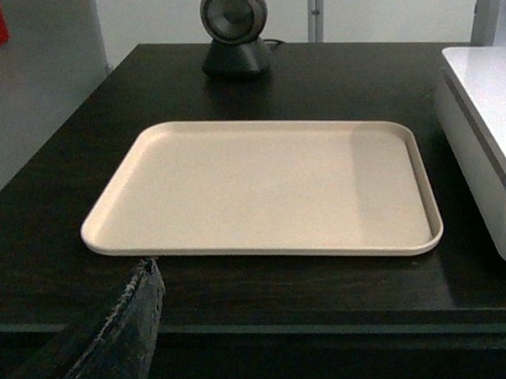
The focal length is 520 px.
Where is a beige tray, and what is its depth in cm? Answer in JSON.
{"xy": [265, 190], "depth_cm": 49.3}
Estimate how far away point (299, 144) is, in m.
0.566
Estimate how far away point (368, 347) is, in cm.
37.5
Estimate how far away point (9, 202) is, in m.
0.478
